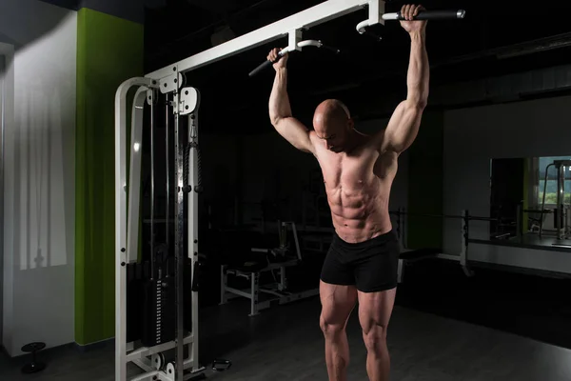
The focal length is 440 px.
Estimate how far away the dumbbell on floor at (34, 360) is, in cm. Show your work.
Edge pixels: (33, 342), (33, 373)
True size: about 18.7 cm
Size in the image = 373 - 342 = 31 px
Distance = focal length * true size / size in the image = 440 * 18.7 / 31 = 265.4 cm
